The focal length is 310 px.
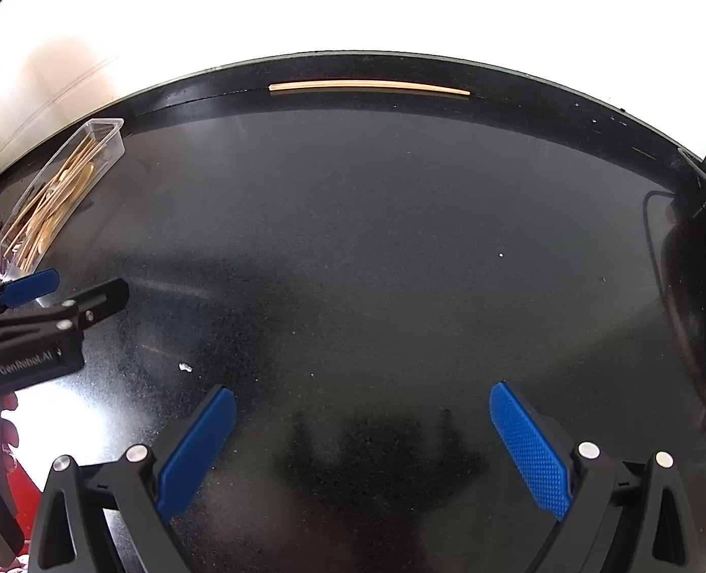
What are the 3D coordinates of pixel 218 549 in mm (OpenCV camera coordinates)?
(-63, 118, 94)

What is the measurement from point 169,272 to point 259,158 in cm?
10.9

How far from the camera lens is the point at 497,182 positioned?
7.35 inches

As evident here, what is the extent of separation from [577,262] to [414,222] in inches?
4.03

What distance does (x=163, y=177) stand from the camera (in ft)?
0.76

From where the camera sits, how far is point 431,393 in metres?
0.13

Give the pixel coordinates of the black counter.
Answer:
[362,271]

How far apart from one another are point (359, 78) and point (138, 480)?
1.137ft

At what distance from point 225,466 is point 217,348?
6.0 centimetres

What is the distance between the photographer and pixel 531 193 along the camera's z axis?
180mm

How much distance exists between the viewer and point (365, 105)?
0.815 feet

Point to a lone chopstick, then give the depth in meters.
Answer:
(369, 84), 0.269 meters

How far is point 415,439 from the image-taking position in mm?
118

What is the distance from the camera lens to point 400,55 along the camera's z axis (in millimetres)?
246

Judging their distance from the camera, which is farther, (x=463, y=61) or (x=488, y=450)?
(x=463, y=61)

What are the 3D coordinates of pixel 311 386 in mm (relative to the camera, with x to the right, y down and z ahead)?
(-19, 44, 133)

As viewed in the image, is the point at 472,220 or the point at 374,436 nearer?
the point at 374,436

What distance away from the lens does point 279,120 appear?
24.9cm
